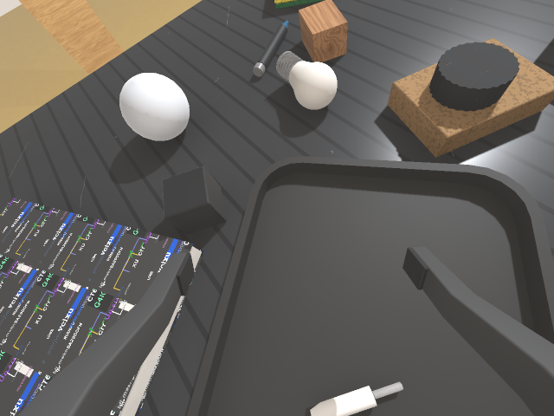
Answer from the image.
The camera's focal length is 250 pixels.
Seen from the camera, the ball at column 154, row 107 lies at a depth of 240 millimeters.
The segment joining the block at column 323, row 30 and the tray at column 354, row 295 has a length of 265 millimeters.
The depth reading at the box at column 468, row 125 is 195 millimeters.
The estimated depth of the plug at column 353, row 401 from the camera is 147 millimeters.
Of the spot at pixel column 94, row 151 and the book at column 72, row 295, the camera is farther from the spot at pixel column 94, row 151.
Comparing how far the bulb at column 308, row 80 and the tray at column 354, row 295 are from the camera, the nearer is the tray.
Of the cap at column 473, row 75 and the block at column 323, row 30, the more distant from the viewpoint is the block.
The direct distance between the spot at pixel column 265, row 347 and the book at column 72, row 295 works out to 161 millimeters.
